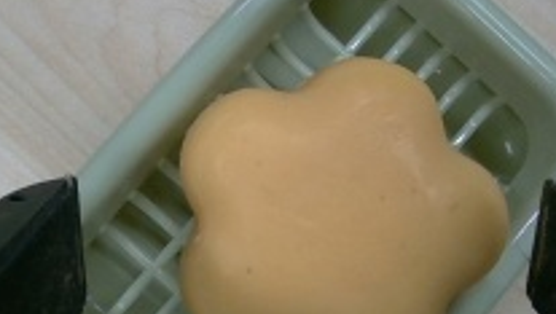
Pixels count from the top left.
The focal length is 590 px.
Estimate depth: the pale green slatted soap dish at (479, 87). 5.7 inches
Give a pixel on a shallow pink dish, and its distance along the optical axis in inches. Not found
distance from camera to pixel (114, 76)? 6.1 inches
Determine whether pixel (100, 28) is located at a distance greater than 4 inches from the camera. (Y/N) Y
Point to the orange flower-shaped soap. (337, 218)
